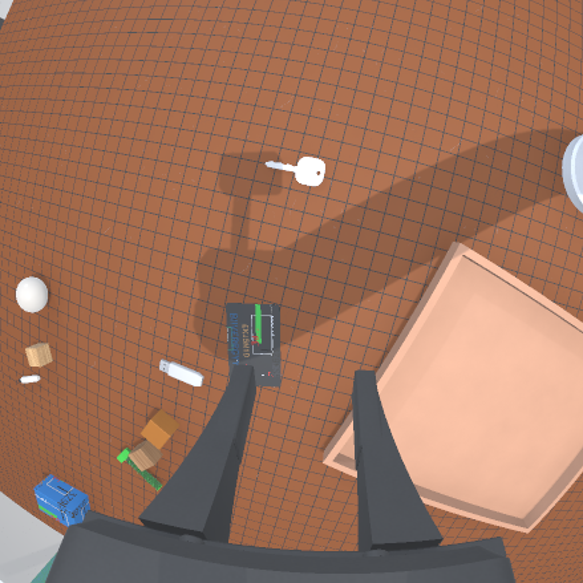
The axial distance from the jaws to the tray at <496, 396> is 15.5 cm.
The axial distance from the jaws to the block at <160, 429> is 13.3 cm.
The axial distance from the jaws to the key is 24.1 cm.
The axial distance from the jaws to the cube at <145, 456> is 12.1 cm.
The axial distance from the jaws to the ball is 18.4 cm.
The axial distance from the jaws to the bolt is 12.2 cm.
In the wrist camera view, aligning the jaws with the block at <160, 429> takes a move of 16.9 cm to the left and 22.1 cm down.
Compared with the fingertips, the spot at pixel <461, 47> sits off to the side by 13.9 cm to the right.
